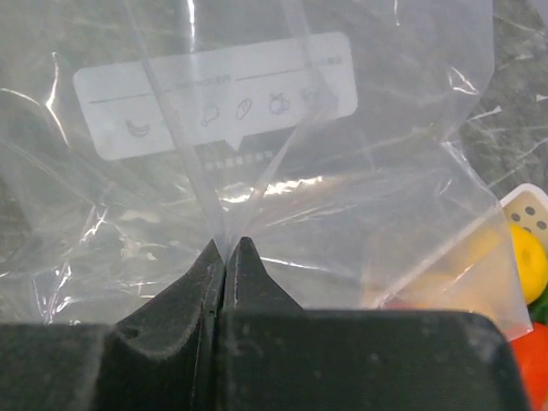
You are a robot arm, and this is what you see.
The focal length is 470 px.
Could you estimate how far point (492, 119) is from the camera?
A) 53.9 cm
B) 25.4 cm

A

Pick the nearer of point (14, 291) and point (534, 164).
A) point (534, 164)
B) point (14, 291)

B

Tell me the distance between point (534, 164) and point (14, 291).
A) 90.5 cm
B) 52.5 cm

B

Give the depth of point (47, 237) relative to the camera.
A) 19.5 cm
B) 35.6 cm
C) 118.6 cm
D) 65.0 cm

B

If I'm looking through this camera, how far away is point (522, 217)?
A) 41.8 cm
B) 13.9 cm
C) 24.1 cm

A

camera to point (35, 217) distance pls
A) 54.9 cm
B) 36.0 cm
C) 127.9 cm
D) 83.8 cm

B

